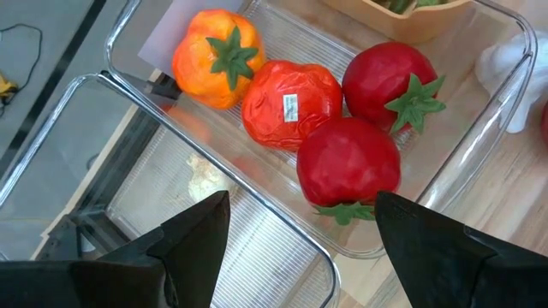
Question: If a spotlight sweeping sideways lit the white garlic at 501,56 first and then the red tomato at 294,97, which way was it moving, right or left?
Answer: Left.

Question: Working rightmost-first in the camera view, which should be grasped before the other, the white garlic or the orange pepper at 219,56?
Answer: The white garlic.

